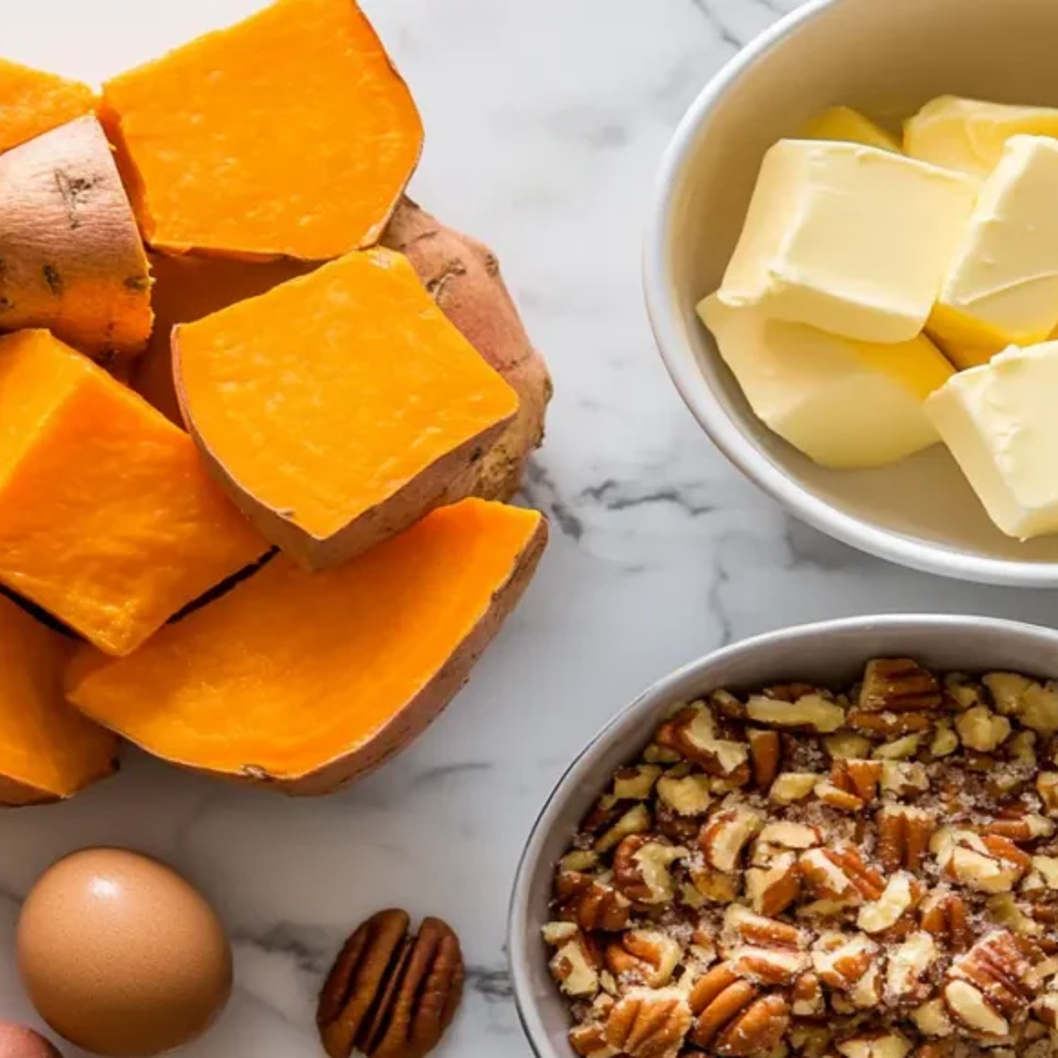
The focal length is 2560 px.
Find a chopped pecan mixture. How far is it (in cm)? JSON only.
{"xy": [890, 931], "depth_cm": 46.4}
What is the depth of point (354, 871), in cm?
50.9
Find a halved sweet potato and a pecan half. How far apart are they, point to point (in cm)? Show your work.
Halved sweet potato: at (322, 656), depth ≈ 47.2 cm
Pecan half: at (391, 991), depth ≈ 49.9 cm
Gap across the image ≈ 6.6 cm
Depth gap = 49.9 − 47.2 = 2.7 cm
Total distance = √(gap across the image² + depth gap²) = √(6.6² + 2.7²) = 7.1 cm
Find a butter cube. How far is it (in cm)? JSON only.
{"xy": [848, 238], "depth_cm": 46.1}
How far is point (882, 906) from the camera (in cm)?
46.4
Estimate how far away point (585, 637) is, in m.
0.509
